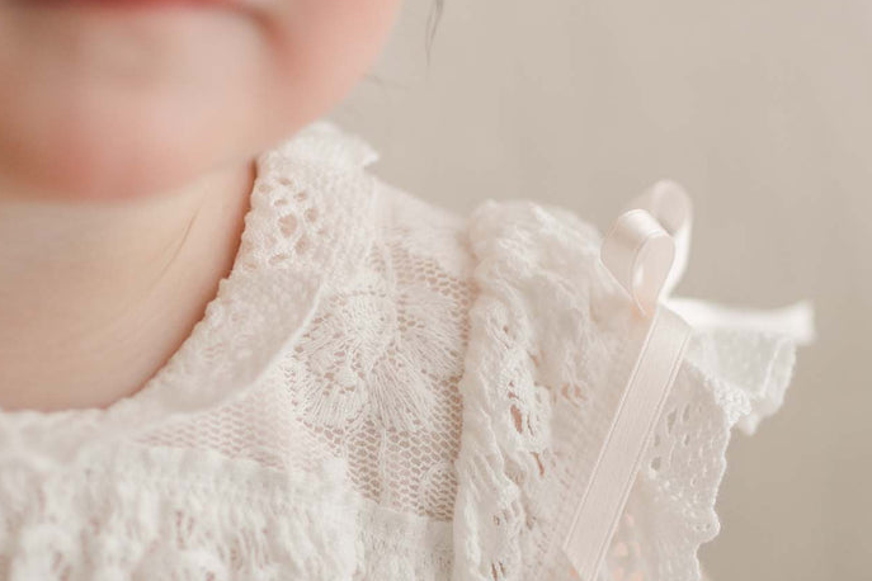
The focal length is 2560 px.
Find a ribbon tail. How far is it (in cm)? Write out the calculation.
Position in the image: (626, 443)
Edges: (578, 576), (674, 311)
Size in the image = √((674 − 578)² + (576 − 311)²) = 282 px
Physical size ≈ 4.9 cm
Distance from the camera = focal length × physical size / size in the image = 2560 × 4.9 / 282 = 44.5 cm
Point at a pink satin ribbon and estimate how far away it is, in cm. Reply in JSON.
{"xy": [654, 368], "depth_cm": 44.3}
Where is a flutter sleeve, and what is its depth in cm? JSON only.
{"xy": [583, 467], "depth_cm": 44.3}
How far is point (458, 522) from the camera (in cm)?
44.2
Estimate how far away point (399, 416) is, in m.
0.446
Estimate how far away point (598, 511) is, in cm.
44.1
